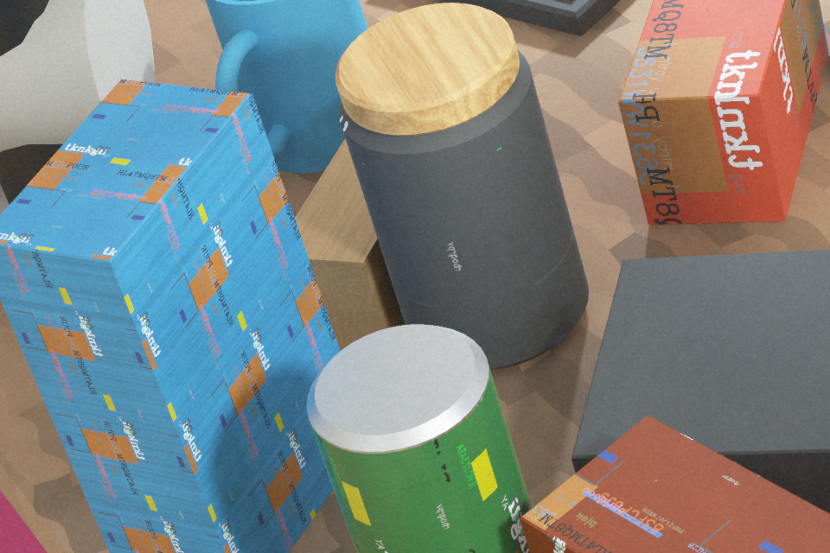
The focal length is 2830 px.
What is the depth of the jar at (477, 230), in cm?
115.9
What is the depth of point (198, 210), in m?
1.03
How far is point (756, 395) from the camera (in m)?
1.04
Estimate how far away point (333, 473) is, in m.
0.99
